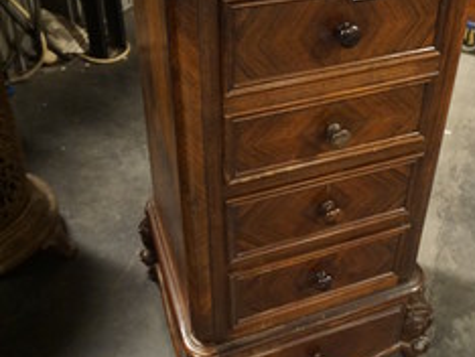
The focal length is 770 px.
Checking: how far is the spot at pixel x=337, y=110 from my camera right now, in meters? approx. 0.856 m
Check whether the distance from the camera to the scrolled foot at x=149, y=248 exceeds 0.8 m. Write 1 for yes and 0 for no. 1
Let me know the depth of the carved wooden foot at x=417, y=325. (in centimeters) approx. 112.9 cm
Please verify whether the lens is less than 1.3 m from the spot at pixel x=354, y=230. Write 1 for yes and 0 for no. 1
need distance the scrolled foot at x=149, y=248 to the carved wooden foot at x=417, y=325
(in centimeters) approx. 44.1 cm
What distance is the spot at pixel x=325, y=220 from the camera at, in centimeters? approx. 93.7 cm
